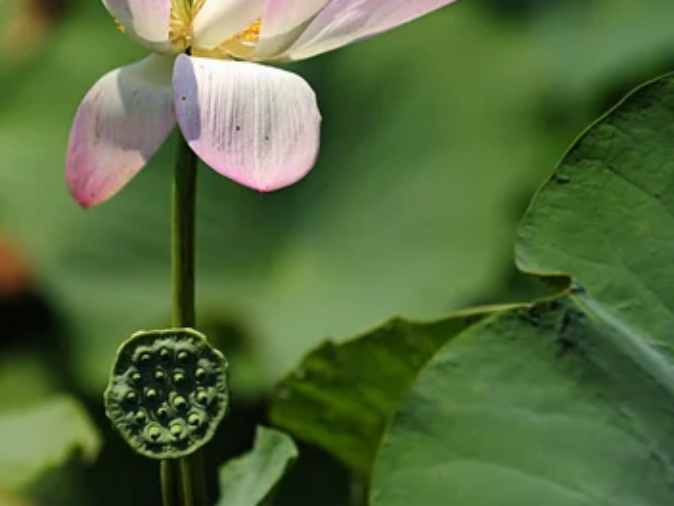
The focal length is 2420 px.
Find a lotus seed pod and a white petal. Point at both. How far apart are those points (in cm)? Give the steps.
Lotus seed pod: at (167, 391), depth ~ 103.4 cm
White petal: at (119, 129), depth ~ 105.6 cm
Offset across the image ~ 11.5 cm
Depth offset = 105.6 - 103.4 = 2.2 cm
Total distance = sqrt(offset across the image**2 + depth offset**2) = sqrt(11.5**2 + 2.2**2) = 11.7 cm
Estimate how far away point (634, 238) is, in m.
1.224
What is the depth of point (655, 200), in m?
1.224
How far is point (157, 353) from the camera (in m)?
1.037
